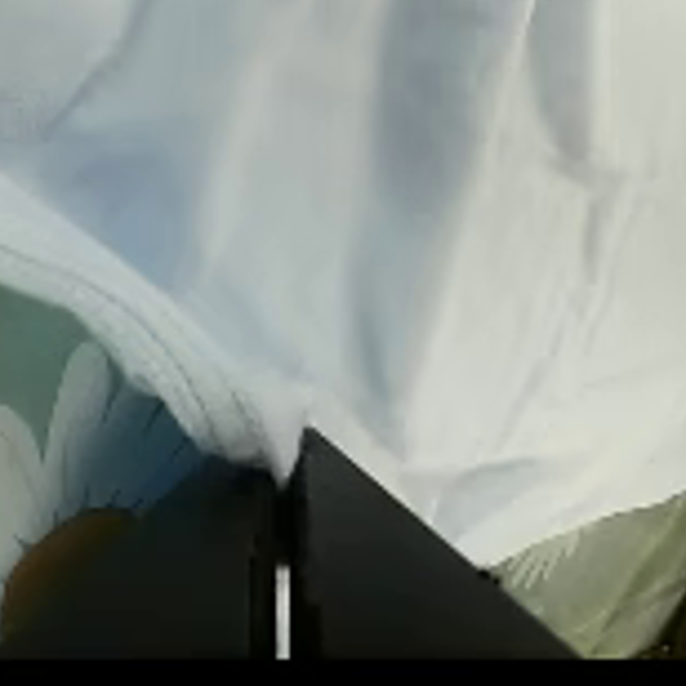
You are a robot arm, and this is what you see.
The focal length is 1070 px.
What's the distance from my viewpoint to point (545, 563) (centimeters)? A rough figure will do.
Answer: 51
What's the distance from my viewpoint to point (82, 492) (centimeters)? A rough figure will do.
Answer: 23
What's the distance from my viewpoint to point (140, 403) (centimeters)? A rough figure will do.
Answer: 23
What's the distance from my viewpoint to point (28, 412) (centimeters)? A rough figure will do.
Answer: 20
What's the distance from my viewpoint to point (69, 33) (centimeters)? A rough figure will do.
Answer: 17
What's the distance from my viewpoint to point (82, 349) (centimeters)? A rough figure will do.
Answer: 21
